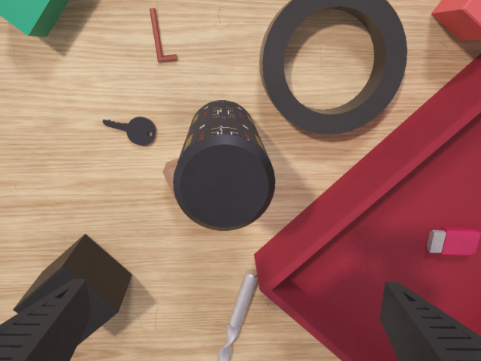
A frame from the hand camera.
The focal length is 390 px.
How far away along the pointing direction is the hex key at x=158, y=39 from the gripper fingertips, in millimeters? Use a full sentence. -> Along where the gripper points, the separation between its tips and the hex key at x=158, y=39 is 206mm.
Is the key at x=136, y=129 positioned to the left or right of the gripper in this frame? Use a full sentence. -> To bring the tool in line with the key at x=136, y=129, nudge it left.
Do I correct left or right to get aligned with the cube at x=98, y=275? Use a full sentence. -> The lateral correction needed for the cube at x=98, y=275 is to the left.
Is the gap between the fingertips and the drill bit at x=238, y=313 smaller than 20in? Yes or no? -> yes
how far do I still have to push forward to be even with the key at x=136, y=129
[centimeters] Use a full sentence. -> The approach depth from the fingertips to the key at x=136, y=129 is about 20.6cm.
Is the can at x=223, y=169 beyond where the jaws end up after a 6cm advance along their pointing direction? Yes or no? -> yes
